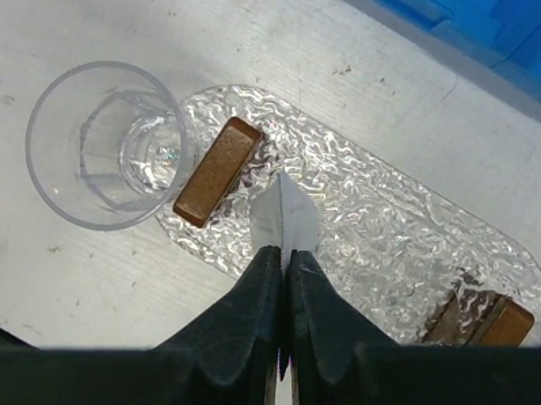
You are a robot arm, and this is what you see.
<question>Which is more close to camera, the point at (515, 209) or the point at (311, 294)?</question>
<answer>point at (311, 294)</answer>
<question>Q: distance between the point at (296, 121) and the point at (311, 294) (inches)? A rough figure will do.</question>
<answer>10</answer>
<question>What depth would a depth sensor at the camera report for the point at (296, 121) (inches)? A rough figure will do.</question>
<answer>14</answer>
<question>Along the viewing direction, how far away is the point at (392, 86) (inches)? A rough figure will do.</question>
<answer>14</answer>
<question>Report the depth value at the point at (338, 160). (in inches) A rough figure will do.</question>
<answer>14</answer>
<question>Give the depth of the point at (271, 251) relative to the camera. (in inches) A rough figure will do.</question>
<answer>5</answer>
